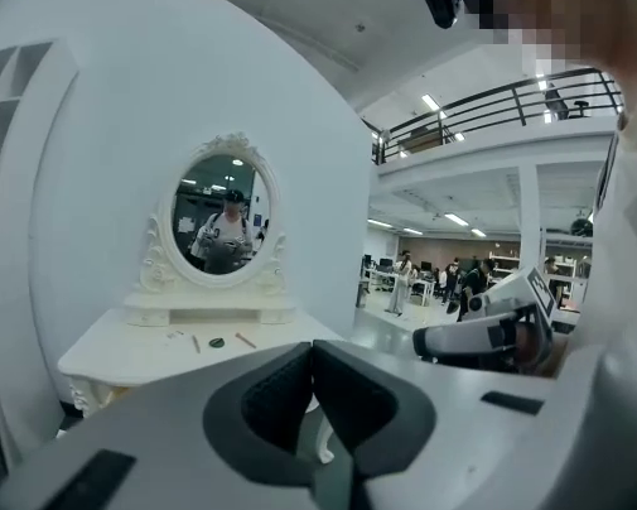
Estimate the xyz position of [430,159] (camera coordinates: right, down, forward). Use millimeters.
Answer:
(1707, -1417, 2470)

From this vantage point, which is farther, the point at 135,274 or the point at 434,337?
the point at 135,274

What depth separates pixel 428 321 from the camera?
3.970m

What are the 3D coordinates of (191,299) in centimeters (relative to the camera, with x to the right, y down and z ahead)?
(-53.3, 19.4, 69.9)

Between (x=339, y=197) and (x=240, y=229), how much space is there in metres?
0.637

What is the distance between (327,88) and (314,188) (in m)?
0.740

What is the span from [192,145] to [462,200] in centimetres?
507.7

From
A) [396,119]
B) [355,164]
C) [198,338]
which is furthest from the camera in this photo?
[396,119]

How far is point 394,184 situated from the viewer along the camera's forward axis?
128.22 inches

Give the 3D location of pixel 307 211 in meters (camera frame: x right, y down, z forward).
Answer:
(-0.062, -0.240, 1.030)

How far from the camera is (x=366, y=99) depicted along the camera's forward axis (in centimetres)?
391.3

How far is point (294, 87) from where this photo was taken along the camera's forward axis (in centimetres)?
89.5

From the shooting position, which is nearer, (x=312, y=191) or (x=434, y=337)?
(x=434, y=337)

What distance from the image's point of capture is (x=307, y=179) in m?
1.010

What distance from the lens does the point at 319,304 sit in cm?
113.7

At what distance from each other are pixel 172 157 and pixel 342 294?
3.958 feet

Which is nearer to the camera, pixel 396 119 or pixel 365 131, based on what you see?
pixel 365 131

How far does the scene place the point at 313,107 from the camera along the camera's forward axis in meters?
0.981

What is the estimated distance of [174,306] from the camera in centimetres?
60.7

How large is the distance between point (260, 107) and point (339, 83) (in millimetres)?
4959

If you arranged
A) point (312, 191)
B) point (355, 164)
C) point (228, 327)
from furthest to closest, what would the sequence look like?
point (355, 164), point (312, 191), point (228, 327)

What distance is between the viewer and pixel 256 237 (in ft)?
3.010

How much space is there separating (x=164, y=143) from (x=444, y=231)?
6.447 metres
